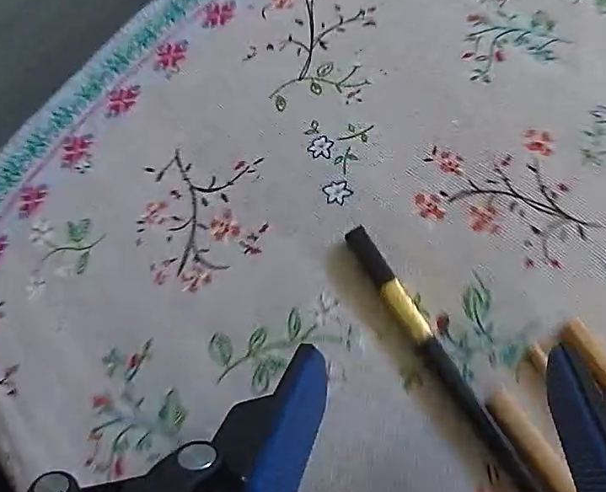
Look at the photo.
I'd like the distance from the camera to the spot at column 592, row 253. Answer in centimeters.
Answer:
It's roughly 15.0 centimeters from the lens.
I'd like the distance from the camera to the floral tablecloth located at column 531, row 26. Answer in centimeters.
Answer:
It's roughly 18.8 centimeters from the lens.
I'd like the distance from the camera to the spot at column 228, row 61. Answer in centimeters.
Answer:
It's roughly 21.3 centimeters from the lens.
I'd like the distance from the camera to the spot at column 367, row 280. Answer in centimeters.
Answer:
It's roughly 16.5 centimeters from the lens.
